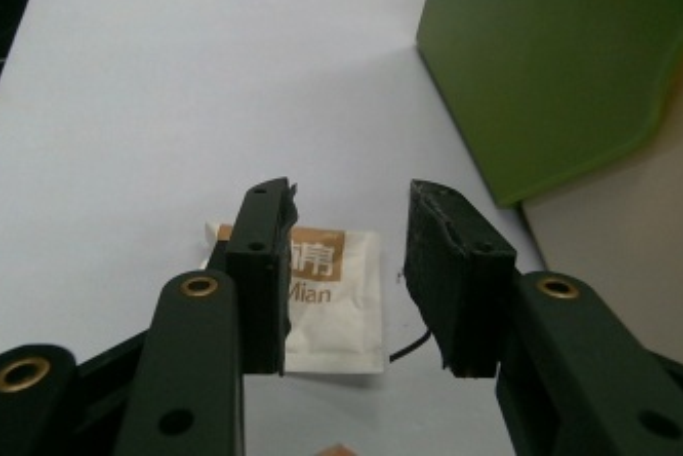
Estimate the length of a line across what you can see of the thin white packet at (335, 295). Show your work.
Real span ≈ 4.6 cm
Edges: (335, 231), (335, 372)
Span in the image = 372 - 231 = 141 px
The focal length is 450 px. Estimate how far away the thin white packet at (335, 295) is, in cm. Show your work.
Depth = focal length × real span / span in the image = 450 × 4.6 / 141 = 14.7 cm
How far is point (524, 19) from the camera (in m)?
0.153
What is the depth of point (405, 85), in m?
0.225
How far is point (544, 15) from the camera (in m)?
0.142
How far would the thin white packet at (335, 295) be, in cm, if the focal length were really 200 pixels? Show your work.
Depth = focal length × real span / span in the image = 200 × 4.6 / 141 = 6.5 cm
